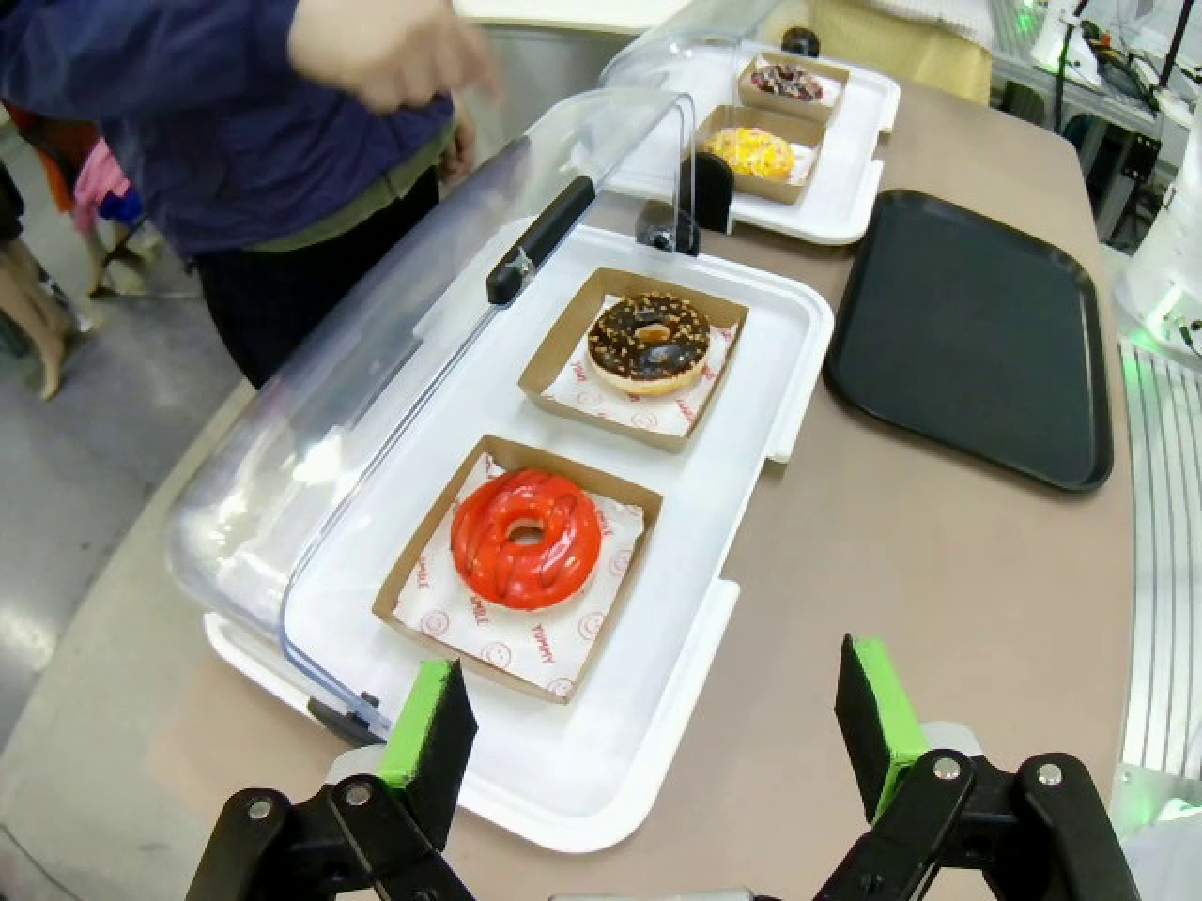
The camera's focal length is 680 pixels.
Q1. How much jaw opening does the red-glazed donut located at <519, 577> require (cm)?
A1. 9.1 cm

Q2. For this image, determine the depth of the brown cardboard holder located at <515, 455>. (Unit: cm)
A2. 44.9 cm

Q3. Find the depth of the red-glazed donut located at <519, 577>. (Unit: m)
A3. 0.390 m

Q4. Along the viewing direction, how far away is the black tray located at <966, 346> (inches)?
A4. 21.1 in

